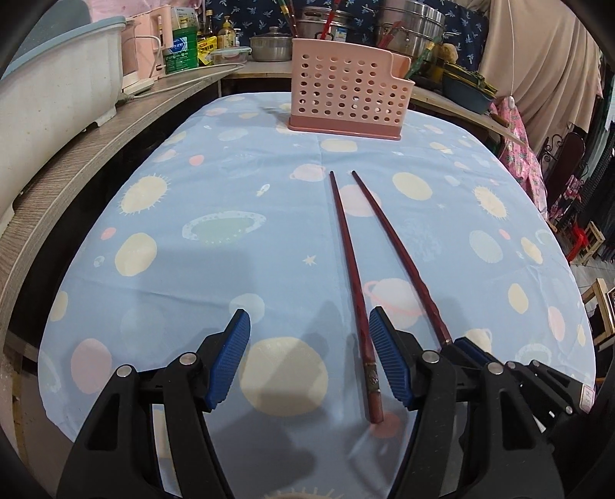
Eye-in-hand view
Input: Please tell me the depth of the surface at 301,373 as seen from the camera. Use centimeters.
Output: 12.9 centimeters
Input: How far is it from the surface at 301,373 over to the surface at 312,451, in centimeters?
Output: 5.1 centimeters
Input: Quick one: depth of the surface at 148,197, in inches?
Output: 8.5 inches
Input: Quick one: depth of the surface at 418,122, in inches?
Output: 16.8 inches
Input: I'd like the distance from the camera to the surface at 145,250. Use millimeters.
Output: 173 millimeters
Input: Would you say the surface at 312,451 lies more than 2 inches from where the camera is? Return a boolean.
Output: true
